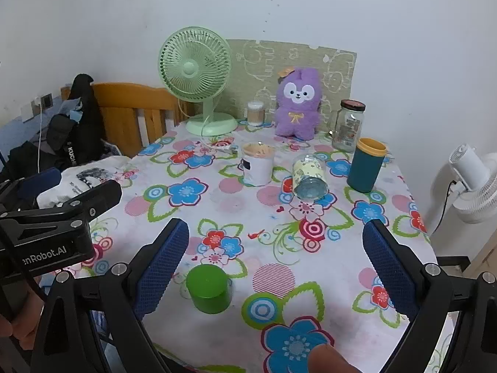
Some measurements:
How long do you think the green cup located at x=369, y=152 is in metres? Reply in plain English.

Lengthwise, the green cup located at x=369, y=152 comes in at around 0.12 m.

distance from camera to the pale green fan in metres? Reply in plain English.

Looking through the camera, the pale green fan is about 0.52 m away.

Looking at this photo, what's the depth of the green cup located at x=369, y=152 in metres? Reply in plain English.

Measured from the camera, the green cup located at x=369, y=152 is 0.43 m away.

